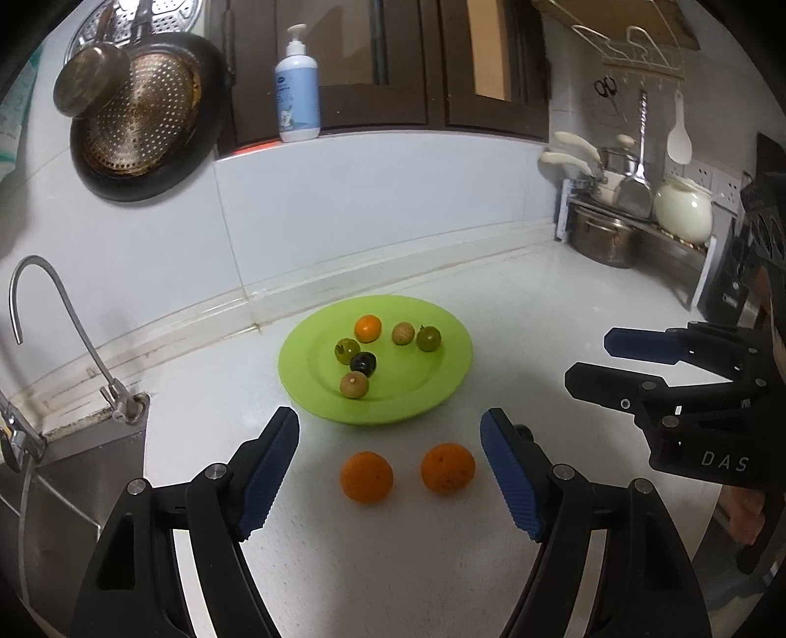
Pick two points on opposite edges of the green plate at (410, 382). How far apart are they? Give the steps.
Real size ≈ 20.9 cm
Edge pixels: (279, 363), (471, 357)
Apparent size = √((471 − 279)² + (363 − 357)²) = 192 px
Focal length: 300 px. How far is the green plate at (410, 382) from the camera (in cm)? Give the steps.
Depth = focal length × real size / apparent size = 300 × 20.9 / 192 = 32.7 cm
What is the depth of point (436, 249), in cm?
50.3
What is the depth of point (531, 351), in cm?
33.6
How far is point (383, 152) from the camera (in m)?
0.38
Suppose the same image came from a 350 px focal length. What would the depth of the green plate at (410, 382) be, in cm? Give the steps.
Depth = focal length × real size / apparent size = 350 × 20.9 / 192 = 38.1 cm
